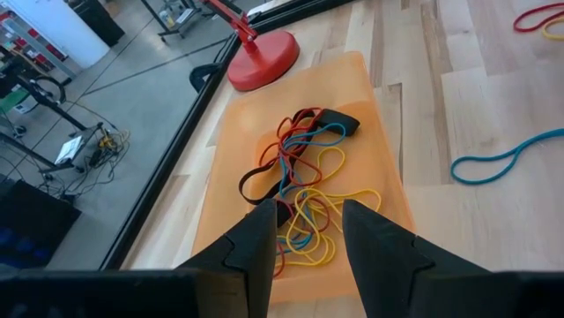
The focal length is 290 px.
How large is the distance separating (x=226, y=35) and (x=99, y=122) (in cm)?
171.0

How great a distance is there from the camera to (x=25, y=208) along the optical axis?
2.048 m

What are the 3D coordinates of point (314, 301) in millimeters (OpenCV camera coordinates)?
(26, 121, 247)

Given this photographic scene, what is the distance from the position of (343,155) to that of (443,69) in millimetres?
164

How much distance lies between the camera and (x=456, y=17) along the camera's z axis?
388 millimetres

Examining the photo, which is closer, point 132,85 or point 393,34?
point 393,34

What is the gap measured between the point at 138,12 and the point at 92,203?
4143mm

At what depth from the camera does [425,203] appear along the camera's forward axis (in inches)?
10.03

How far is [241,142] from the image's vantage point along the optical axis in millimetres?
427

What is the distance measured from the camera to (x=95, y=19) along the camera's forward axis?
4306mm

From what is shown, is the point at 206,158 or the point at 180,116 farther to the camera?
the point at 180,116

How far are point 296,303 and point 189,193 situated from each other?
23.8 centimetres

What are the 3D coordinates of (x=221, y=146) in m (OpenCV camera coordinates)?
(-0.098, -0.024, 0.447)

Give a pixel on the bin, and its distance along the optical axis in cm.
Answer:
(370,115), 35.0 cm

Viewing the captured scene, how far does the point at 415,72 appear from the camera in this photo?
0.360 m

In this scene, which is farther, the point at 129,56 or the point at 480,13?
the point at 129,56

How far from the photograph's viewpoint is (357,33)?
47.6 centimetres

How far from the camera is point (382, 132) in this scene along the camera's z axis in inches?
12.75
